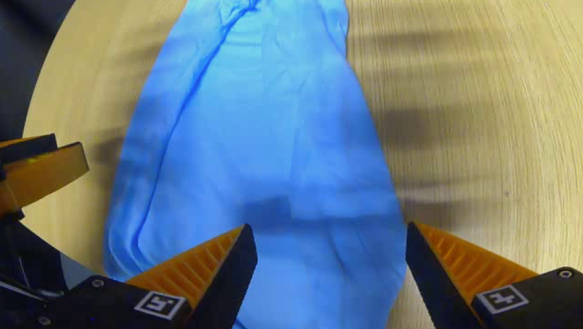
Input: From where this photo was taken, how far away is the spot at pixel (134, 17)? (Unit: inches) Tell me briefly.
Output: The camera is 13.7 inches from the spot at pixel (134, 17).
Input: From where this photo was taken, how far away is the spot at pixel (206, 192)? (Unit: inches) Tell me briefly.
Output: The camera is 9.4 inches from the spot at pixel (206, 192).
Input: From where this photo was taken, how far away is the spot at pixel (106, 126)? (Unit: inches) Tell me briefly.
Output: The camera is 12.3 inches from the spot at pixel (106, 126).
Input: From where this photo was taken, how far away is the spot at pixel (213, 96)? (Unit: inches) Tell me briefly.
Output: The camera is 10.0 inches from the spot at pixel (213, 96).
Input: From where this photo was taken, how far away is the spot at pixel (200, 17)? (Unit: inches) Tell me briefly.
Output: The camera is 11.1 inches from the spot at pixel (200, 17).
Input: From where this photo was taken, how far away is the spot at pixel (401, 162)? (Unit: inches) Tell me briefly.
Output: The camera is 7.7 inches from the spot at pixel (401, 162).
